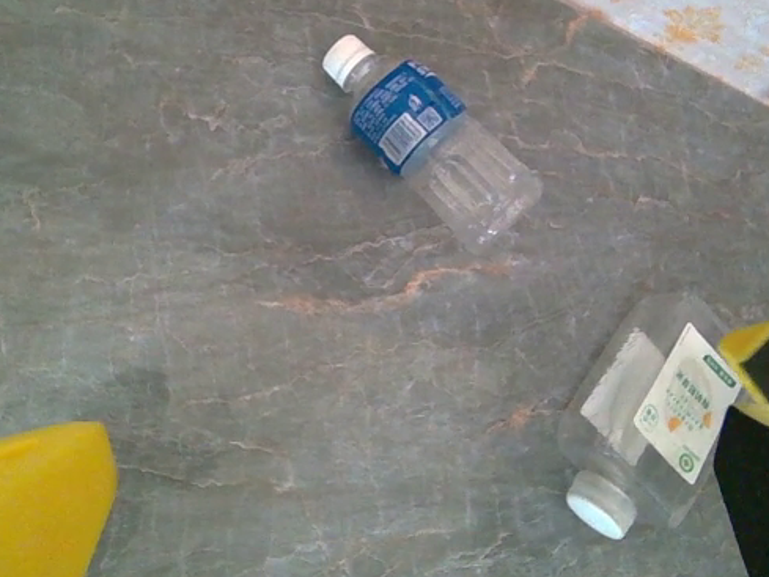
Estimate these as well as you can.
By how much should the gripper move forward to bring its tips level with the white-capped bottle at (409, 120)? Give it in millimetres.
The fingertips would draw even with the white-capped bottle at (409, 120) after a forward move of 286 millimetres.
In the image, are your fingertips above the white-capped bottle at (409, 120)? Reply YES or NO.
NO.
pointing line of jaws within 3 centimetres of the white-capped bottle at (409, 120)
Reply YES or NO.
NO
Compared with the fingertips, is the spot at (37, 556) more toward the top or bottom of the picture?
The spot at (37, 556) is closer to the bottom edge than the fingertips.
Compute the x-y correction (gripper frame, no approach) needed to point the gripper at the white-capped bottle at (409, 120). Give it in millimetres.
The alignment correction needed for the white-capped bottle at (409, 120) in the end effector's frame is 2 millimetres left and 41 millimetres down.
